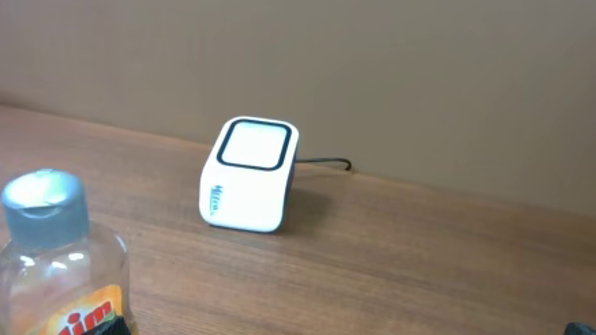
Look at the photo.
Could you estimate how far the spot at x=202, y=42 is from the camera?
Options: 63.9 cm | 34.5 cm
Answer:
63.9 cm
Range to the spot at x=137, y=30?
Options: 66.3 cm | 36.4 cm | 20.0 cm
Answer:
66.3 cm
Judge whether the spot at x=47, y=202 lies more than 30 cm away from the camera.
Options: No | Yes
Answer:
No
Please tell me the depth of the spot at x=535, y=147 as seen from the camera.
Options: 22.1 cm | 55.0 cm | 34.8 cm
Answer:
55.0 cm
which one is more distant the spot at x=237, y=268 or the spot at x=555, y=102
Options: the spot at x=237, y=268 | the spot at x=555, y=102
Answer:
the spot at x=555, y=102
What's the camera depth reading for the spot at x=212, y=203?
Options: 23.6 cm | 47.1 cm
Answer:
47.1 cm
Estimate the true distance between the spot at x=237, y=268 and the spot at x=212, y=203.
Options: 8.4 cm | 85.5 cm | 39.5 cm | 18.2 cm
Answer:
8.4 cm
